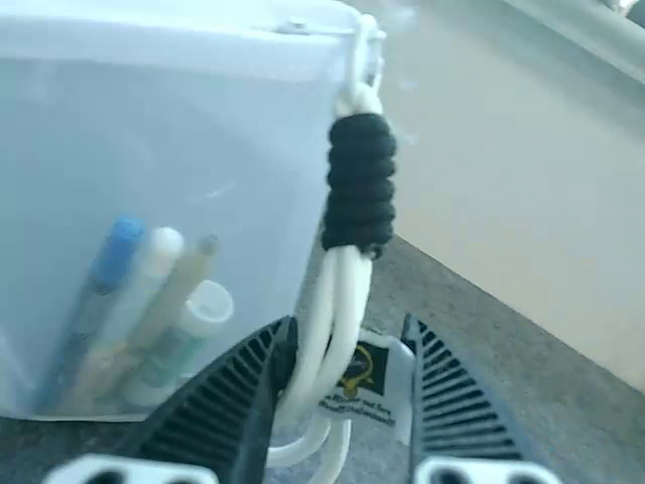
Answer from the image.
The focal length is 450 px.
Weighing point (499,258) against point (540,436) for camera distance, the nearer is point (540,436).
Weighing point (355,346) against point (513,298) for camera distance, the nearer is point (355,346).
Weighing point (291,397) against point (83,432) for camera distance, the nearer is point (291,397).
